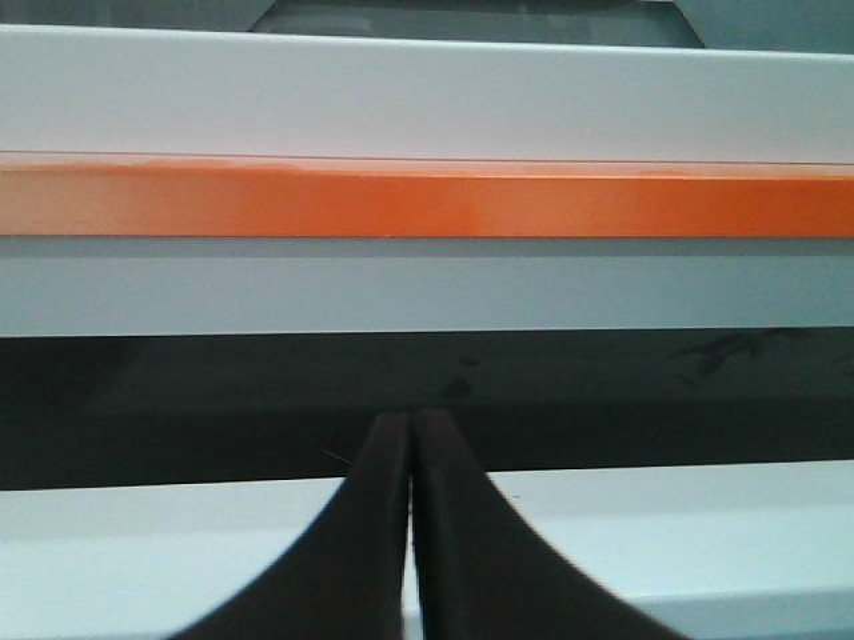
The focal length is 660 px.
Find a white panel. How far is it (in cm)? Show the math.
Location: (427, 94)
Edge pixels: (425, 157), (427, 41)
Apparent size = sqrt((427 - 425)^2 + (157 - 41)^2) = 116 px
Physical size: about 3.6 cm
Depth = focal length * physical size / apparent size = 660 * 3.6 / 116 = 20.5 cm
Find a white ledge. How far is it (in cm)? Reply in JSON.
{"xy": [134, 546], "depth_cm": 22.7}
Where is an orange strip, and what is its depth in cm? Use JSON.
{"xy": [427, 202], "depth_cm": 20.1}
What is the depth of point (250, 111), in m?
0.21
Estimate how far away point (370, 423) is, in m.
0.34
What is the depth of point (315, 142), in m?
0.21
